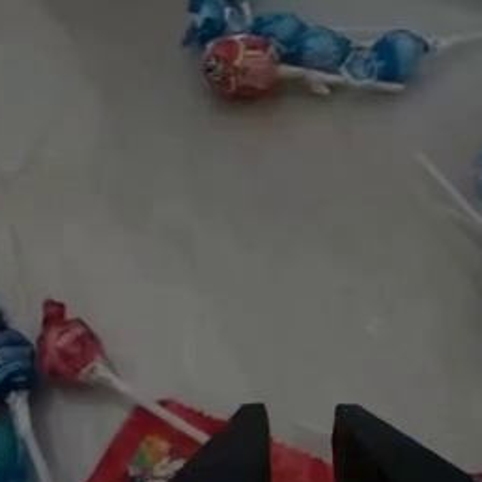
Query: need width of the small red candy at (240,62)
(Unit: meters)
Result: 0.032 m
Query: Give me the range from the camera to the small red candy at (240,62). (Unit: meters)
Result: 0.257 m
